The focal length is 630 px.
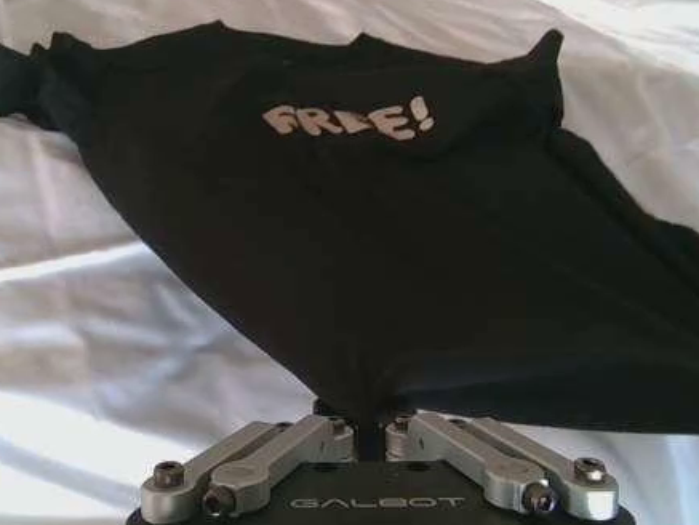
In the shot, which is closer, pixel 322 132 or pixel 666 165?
pixel 322 132

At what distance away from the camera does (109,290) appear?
1.254 feet

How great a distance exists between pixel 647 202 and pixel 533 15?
1.567 feet

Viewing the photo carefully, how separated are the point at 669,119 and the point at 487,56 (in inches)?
9.13

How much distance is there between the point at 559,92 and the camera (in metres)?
0.644

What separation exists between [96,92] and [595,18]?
72.8 cm

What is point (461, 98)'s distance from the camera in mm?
595

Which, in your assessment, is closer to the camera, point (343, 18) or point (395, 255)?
point (395, 255)

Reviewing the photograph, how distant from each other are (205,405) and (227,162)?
199 millimetres

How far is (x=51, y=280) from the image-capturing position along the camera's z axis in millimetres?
379

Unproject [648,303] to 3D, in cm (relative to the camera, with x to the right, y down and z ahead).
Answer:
(21.3, 2.9, 45.6)

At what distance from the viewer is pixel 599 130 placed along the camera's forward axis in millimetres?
658

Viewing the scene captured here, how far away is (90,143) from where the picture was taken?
476 millimetres

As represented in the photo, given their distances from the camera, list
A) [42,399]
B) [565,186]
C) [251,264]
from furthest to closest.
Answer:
[565,186], [251,264], [42,399]

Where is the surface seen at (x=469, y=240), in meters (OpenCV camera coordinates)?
(0.087, -0.016, 0.462)

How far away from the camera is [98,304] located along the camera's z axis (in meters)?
0.371

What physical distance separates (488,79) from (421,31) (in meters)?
0.256

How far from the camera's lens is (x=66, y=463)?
296 millimetres

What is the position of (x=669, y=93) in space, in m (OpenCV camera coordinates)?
(0.370, -0.196, 0.742)

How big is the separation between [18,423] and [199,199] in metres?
0.184

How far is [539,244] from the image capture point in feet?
1.587

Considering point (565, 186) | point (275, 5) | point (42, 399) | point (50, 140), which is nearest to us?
point (42, 399)

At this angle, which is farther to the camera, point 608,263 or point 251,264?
point 608,263
